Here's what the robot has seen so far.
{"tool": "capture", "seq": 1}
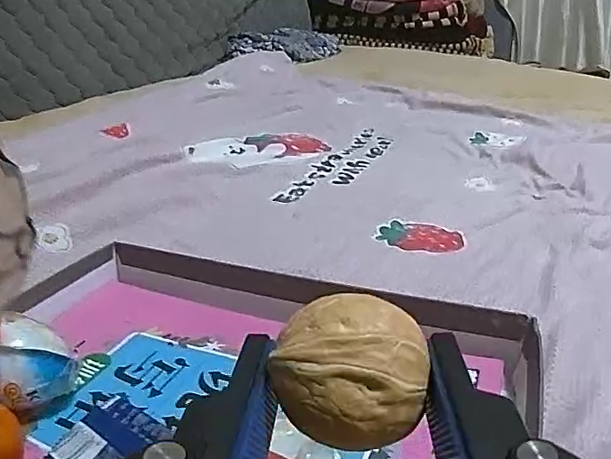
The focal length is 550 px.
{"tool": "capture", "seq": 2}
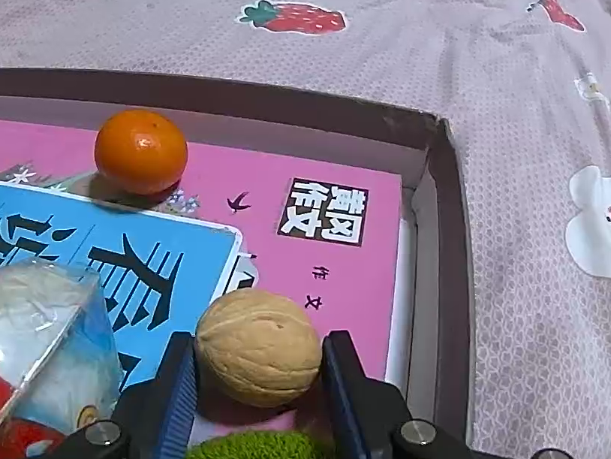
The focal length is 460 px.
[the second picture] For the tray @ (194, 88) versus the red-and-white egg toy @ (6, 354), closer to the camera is the red-and-white egg toy.
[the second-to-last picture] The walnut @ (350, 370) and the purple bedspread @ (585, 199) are 53 centimetres apart.
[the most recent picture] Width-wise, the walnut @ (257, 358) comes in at 3 centimetres.
